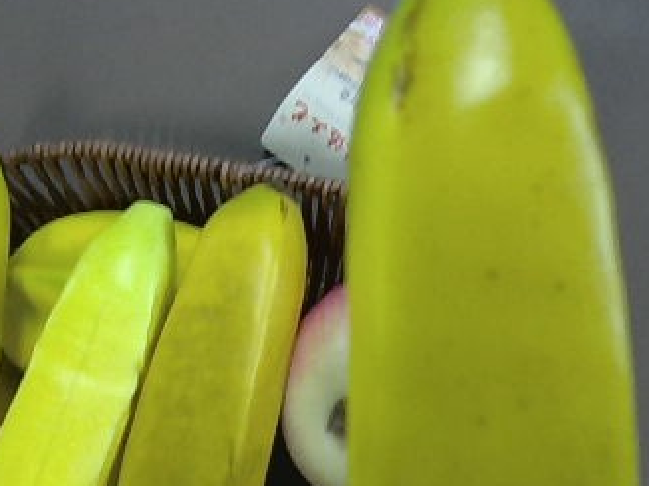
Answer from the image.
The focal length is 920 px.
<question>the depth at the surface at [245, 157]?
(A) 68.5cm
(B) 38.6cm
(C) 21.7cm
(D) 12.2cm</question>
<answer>(B) 38.6cm</answer>
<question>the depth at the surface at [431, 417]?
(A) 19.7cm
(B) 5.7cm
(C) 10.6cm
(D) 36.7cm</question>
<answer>(C) 10.6cm</answer>
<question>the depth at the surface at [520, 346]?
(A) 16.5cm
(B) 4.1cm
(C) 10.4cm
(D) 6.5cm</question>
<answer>(C) 10.4cm</answer>
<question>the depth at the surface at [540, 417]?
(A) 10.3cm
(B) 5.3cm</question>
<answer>(A) 10.3cm</answer>
